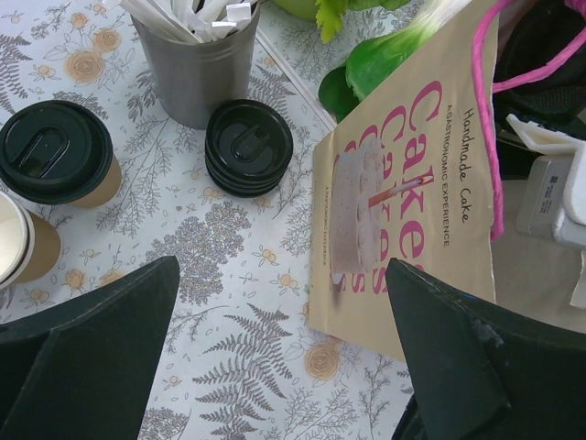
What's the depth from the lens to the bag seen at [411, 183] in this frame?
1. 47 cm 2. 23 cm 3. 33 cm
2
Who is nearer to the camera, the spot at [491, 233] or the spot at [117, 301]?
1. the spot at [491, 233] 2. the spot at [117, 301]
2
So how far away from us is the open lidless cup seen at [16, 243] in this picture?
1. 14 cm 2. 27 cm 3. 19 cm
2
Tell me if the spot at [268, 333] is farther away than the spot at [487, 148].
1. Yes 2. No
1
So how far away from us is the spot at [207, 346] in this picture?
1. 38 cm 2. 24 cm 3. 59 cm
1
